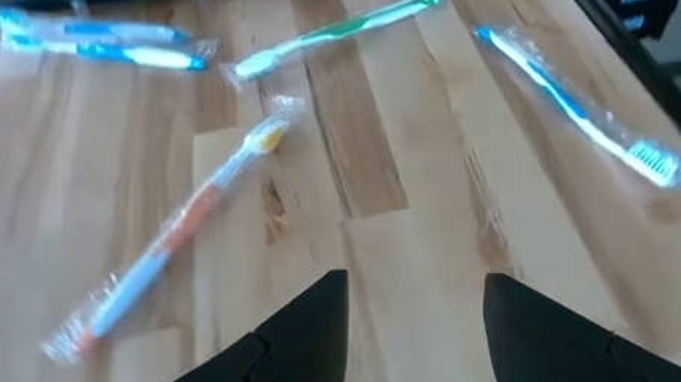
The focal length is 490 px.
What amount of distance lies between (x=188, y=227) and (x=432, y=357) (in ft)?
0.538

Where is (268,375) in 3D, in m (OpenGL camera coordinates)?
(-0.009, -0.024, -0.062)

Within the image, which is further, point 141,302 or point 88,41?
point 88,41

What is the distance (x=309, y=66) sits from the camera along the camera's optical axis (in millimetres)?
384

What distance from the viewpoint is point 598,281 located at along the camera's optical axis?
245mm

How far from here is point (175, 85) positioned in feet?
1.287

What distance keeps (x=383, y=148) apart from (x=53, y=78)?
0.290 m

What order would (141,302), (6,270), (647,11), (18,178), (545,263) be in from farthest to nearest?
1. (647,11)
2. (18,178)
3. (6,270)
4. (141,302)
5. (545,263)

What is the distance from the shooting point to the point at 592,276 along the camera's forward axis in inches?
9.73

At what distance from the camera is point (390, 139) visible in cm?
32.6

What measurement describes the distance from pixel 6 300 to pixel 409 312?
23.7 cm

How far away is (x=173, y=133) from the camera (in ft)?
1.178

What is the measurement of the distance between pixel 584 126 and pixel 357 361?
206 mm

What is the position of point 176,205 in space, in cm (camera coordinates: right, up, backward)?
(-10.5, -1.0, -31.8)

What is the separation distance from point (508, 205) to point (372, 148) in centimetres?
9.6

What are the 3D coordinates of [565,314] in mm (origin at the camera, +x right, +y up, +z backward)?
(39, -21, -79)

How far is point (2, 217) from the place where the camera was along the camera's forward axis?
334 mm

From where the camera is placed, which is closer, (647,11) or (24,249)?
(24,249)

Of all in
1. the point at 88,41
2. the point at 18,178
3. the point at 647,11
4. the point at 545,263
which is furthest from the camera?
the point at 647,11

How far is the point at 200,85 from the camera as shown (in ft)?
1.273

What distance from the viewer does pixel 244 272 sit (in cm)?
28.1

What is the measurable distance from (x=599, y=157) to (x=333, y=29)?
0.223 meters

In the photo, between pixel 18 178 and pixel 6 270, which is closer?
pixel 6 270
